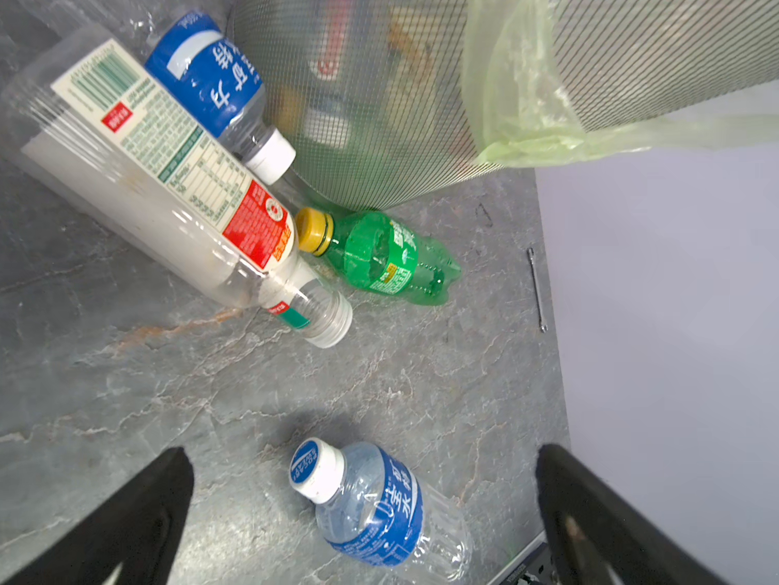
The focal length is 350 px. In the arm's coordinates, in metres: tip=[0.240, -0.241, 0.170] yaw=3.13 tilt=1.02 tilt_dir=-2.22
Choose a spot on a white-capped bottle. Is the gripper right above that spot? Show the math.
White-capped bottle: at (89, 124)
Spot straight below the gripper: (171, 421)
Gap right in the image ≈ -0.068 m
Gap up in the image ≈ 0.112 m
Image right, in the arm's axes = (cos(yaw), sin(yaw)) = (cos(3.13), sin(3.13)) = (-1.000, 0.012)
Image up, in the arm's axes = (-sin(yaw), cos(yaw)) = (-0.012, -1.000)
Move = gap right * image right + gap up * image up = -0.068 * (-1.000, 0.012) + 0.112 * (-0.012, -1.000) = (0.067, -0.113) m
New position = tip + move = (0.240, -0.241) + (0.067, -0.113) = (0.307, -0.354) m
Distance to move = sqrt(0.067^2 + (-0.113)^2) = 0.131 m
Lined up (within 0.02 m)? 0.131 >= 0.02, so no
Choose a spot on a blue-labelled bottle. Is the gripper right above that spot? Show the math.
Blue-labelled bottle: at (386, 519)
Spot straight below the gripper: (171, 421)
Gap right in the image ≈ 0.112 m
Gap up in the image ≈ -0.056 m
Image right, in the arm's axes = (cos(yaw), sin(yaw)) = (cos(3.13), sin(3.13)) = (-1.000, 0.012)
Image up, in the arm's axes = (-sin(yaw), cos(yaw)) = (-0.012, -1.000)
Move = gap right * image right + gap up * image up = 0.112 * (-1.000, 0.012) + (-0.056) * (-0.012, -1.000) = (-0.111, 0.057) m
New position = tip + move = (0.240, -0.241) + (-0.111, 0.057) = (0.129, -0.184) m
Distance to move = sqrt((-0.111)^2 + 0.057^2) = 0.125 m
Lined up (within 0.02 m)? 0.125 >= 0.02, so no
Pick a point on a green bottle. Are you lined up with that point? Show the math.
Green bottle: at (392, 263)
Spot straight below the gripper: (171, 421)
Gap right in the image ≈ 0.126 m
Gap up in the image ≈ 0.102 m
Image right, in the arm's axes = (cos(yaw), sin(yaw)) = (cos(3.13), sin(3.13)) = (-1.000, 0.012)
Image up, in the arm's axes = (-sin(yaw), cos(yaw)) = (-0.012, -1.000)
Move = gap right * image right + gap up * image up = 0.126 * (-1.000, 0.012) + 0.102 * (-0.012, -1.000) = (-0.127, -0.100) m
New position = tip + move = (0.240, -0.241) + (-0.127, -0.100) = (0.113, -0.341) m
Distance to move = sqrt((-0.127)^2 + (-0.100)^2) = 0.162 m
Lined up (within 0.02 m)? 0.162 >= 0.02, so no
